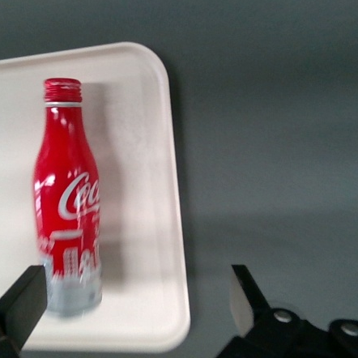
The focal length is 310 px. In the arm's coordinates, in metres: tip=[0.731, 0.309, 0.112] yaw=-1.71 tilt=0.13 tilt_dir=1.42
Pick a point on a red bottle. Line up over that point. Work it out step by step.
Red bottle: pixel (67, 201)
Where the gripper would land: (162, 205)
Error right in the picture ~ -0.066 m
Error up in the picture ~ 0.016 m
Picture right, in the arm's axes = (cos(yaw), sin(yaw)) = (cos(-1.71), sin(-1.71)) = (-0.139, -0.990)
Picture up, in the arm's axes = (-sin(yaw), cos(yaw)) = (0.990, -0.139)
Move = error right * picture right + error up * picture up = -0.066 * (-0.139, -0.990) + 0.016 * (0.990, -0.139) = (0.025, 0.063) m
New position = tip + move = (0.731, 0.309) + (0.025, 0.063) = (0.756, 0.372) m
Distance to move = sqrt(0.025**2 + 0.063**2) = 0.068 m
Lined up already (within 0.02 m)? 0.068 >= 0.02, so no
